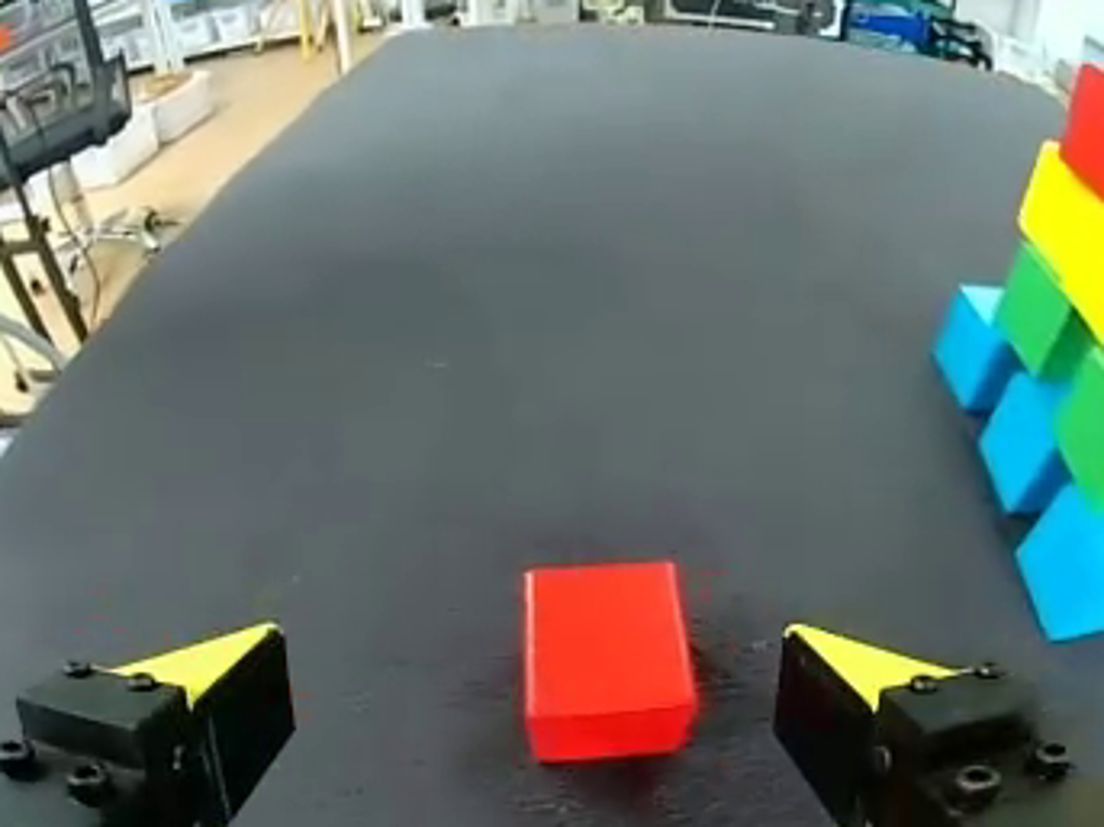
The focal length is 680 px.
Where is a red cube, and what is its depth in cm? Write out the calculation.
Position in the image: (609, 661)
Endpoints: (523, 667), (691, 659)
Size in pixels = √((691 - 523)² + (667 - 659)²) = 168 px
True size ≈ 2.9 cm
Distance from the camera = focal length × true size / size in pixels = 680 × 2.9 / 168 = 11.7 cm
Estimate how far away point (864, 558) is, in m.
0.16
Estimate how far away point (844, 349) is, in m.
0.22
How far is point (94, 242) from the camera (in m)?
1.91
